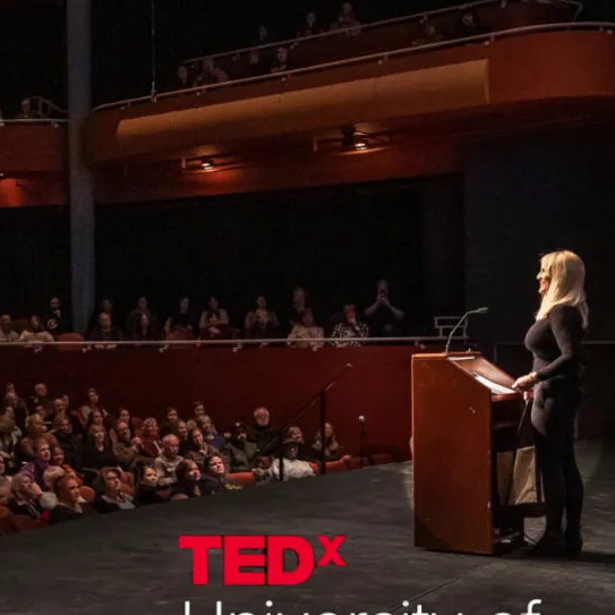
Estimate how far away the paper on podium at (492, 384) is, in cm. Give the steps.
Endpoints: (474, 375), (515, 392)
True size ≈ 17.0 cm
Apparent size = √((515 - 474)² + (392 - 375)²) = 44 px
Focal length ≈ 1190 px
Distance = focal length × true size / apparent size = 1190 × 17.0 / 44 = 459.8 cm
